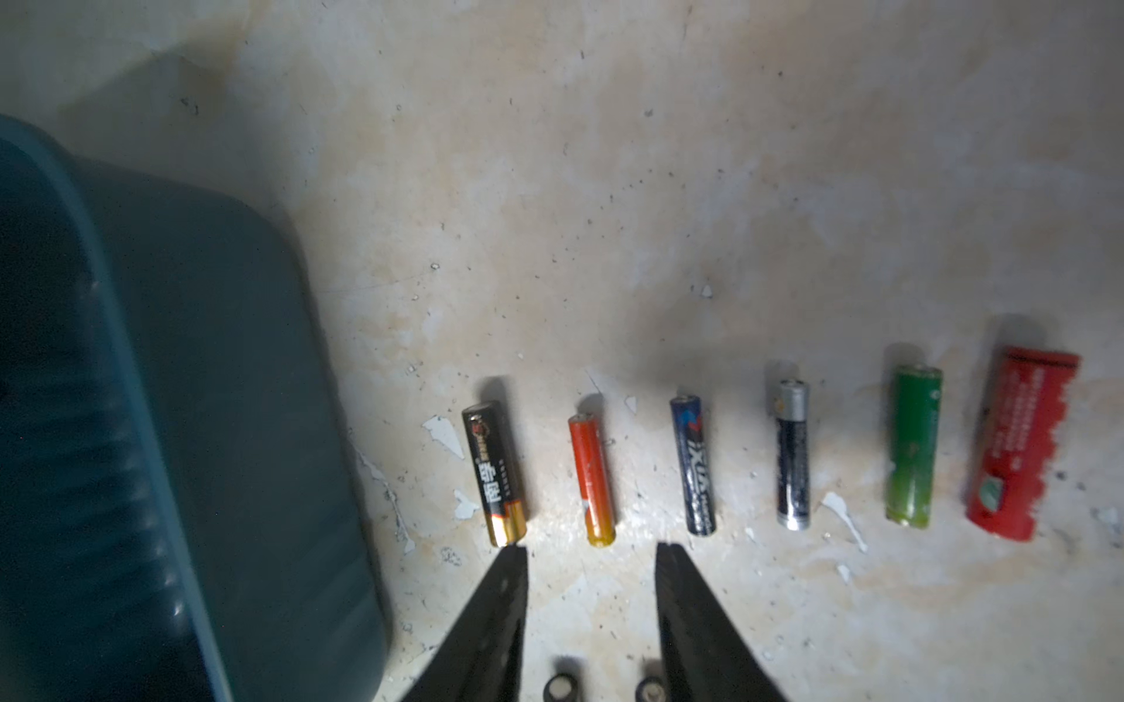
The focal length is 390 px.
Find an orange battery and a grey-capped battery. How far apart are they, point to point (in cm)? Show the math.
Orange battery: at (583, 422), depth ≈ 13.5 cm
Grey-capped battery: at (790, 408), depth ≈ 11.7 cm
Offset in the image plane ≈ 6.1 cm
Depth offset = 13.5 - 11.7 = 1.8 cm
Total distance = √(offset in the image plane² + depth offset²) = √(6.1² + 1.8²) = 6.4 cm
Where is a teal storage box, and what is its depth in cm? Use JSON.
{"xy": [189, 574], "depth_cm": 10.7}
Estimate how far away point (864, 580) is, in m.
0.13
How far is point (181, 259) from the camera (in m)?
0.12
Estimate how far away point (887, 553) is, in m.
0.12
